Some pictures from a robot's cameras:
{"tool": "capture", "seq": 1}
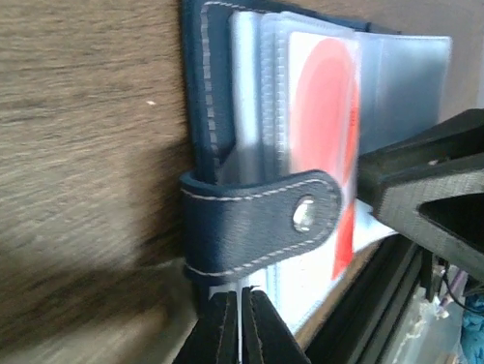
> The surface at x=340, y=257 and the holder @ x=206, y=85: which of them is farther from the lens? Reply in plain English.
The farther one is the surface at x=340, y=257.
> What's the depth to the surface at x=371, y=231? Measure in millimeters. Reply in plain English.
Roughly 176 mm.
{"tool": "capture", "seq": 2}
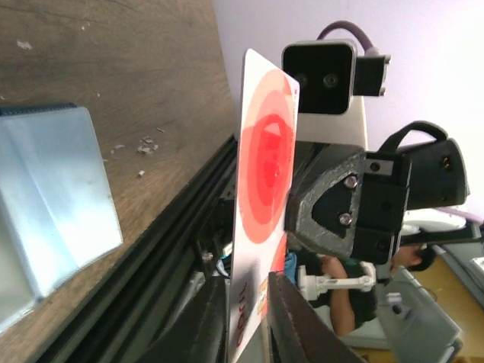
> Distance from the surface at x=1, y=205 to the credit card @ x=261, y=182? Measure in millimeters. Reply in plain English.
Around 133 mm, point to point.
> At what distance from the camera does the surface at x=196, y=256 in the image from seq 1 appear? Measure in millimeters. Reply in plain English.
The surface at x=196, y=256 in the image from seq 1 sits about 81 mm away.
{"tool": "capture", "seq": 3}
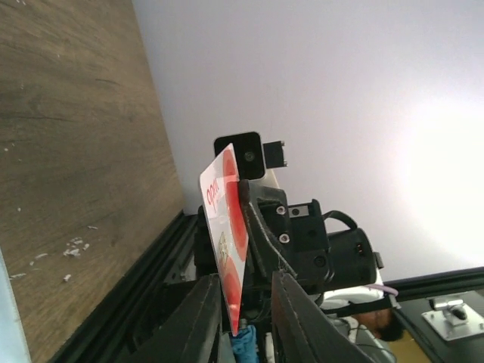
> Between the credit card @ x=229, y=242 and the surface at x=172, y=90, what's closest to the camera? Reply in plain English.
The credit card @ x=229, y=242.
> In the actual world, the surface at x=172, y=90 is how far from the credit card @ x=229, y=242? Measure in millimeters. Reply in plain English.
About 625 mm apart.
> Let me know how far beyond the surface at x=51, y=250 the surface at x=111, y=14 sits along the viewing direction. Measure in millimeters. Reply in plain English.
Roughly 222 mm farther from the camera.
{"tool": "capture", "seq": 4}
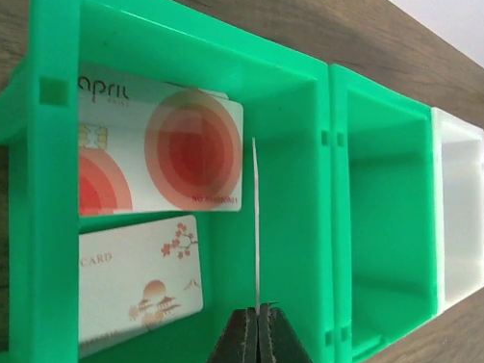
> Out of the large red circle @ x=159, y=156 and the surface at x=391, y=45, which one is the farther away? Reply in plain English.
The surface at x=391, y=45 lies farther out.
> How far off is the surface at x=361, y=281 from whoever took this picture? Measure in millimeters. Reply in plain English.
The surface at x=361, y=281 sits about 280 mm away.
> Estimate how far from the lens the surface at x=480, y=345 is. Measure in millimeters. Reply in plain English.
559 mm, roughly.
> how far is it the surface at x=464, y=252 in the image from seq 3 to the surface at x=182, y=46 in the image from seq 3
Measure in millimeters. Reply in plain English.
Looks like 825 mm.
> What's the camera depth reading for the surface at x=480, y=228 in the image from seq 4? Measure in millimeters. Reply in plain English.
Looks like 327 mm.
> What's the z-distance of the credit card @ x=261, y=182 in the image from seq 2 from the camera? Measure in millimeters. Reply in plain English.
The credit card @ x=261, y=182 in the image from seq 2 sits about 89 mm away.
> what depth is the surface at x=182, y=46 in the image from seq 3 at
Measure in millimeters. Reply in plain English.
Approximately 652 mm.
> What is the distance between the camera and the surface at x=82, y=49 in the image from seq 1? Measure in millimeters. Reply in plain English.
About 66 mm from the camera.
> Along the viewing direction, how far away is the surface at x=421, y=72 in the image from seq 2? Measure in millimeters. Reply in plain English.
596 mm.
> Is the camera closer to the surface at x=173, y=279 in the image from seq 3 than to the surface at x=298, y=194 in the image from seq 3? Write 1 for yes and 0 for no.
1
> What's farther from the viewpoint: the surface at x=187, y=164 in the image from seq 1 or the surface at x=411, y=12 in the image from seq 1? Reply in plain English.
The surface at x=411, y=12 in the image from seq 1 lies farther out.
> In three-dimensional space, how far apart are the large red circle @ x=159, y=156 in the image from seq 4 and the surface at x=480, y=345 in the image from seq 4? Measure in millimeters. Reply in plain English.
Estimated: 628 mm.
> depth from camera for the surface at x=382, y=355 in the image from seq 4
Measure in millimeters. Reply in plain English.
It's roughly 354 mm from the lens.
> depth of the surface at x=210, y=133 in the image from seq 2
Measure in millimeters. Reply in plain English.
Close to 480 mm.
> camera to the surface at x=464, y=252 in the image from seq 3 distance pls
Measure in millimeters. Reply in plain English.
It's about 715 mm away.
